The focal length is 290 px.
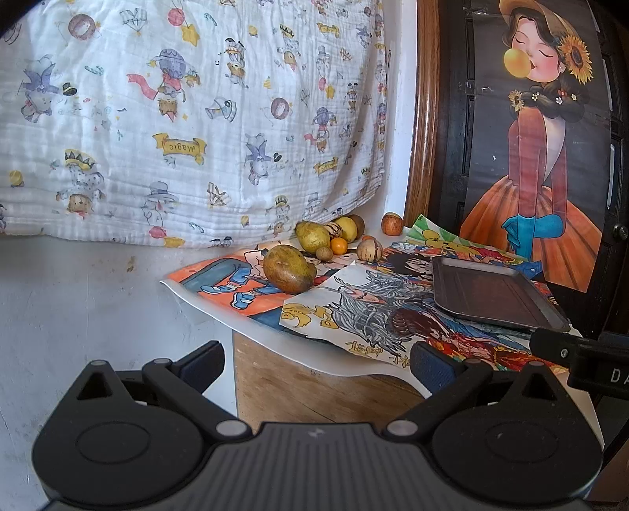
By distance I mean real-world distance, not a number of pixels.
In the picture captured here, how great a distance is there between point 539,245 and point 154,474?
46.59 inches

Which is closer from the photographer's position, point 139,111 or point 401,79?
point 139,111

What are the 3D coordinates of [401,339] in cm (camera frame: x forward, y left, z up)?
(24.7, -7.6, -5.9)

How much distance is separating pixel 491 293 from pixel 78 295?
1.913 feet

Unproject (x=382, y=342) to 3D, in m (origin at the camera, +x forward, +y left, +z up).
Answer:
(0.241, -0.056, -0.060)

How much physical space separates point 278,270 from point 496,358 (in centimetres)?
25.8

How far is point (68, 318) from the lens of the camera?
235 millimetres

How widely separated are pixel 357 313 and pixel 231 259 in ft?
0.701

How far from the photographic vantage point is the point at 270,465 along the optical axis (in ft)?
0.155

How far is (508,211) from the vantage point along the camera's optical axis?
0.884 meters

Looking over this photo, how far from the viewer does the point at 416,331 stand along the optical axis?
0.265 metres

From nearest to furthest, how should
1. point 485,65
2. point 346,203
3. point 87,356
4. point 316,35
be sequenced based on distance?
point 87,356 < point 316,35 < point 346,203 < point 485,65

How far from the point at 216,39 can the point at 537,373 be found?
0.429 m

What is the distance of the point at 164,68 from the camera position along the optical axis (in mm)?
232

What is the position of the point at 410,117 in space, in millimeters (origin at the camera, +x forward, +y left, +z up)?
(800, -299, 492)

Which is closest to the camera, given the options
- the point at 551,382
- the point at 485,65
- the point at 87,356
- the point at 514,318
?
the point at 551,382

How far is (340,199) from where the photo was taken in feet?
2.062

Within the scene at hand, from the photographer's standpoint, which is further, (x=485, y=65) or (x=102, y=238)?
(x=485, y=65)

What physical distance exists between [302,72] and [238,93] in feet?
0.470

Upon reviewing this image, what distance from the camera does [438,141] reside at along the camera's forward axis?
959mm

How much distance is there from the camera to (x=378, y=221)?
893 millimetres

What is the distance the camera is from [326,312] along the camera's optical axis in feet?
0.944

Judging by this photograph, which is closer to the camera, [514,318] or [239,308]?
[239,308]
